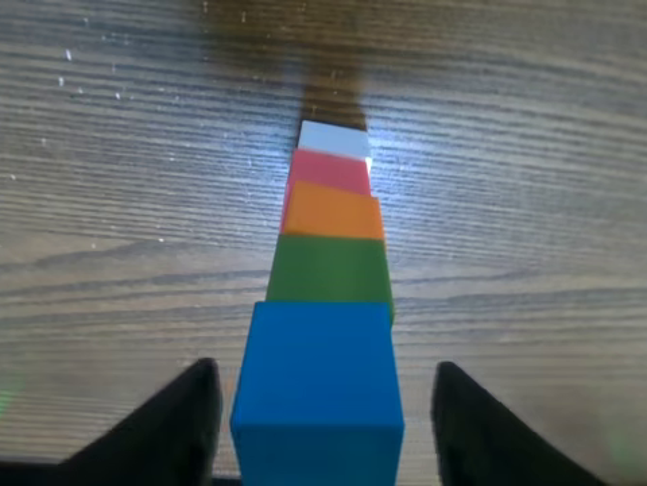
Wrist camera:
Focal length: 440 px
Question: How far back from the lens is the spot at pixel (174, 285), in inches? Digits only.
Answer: 8.5

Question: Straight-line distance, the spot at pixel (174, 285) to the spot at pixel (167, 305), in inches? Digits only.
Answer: 0.6

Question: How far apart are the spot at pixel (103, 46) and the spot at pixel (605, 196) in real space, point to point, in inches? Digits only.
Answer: 8.1

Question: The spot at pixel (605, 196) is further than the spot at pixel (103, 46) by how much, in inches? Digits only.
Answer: 1.1

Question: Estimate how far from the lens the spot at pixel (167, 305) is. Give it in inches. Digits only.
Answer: 8.8

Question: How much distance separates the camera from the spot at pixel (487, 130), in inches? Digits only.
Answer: 6.7

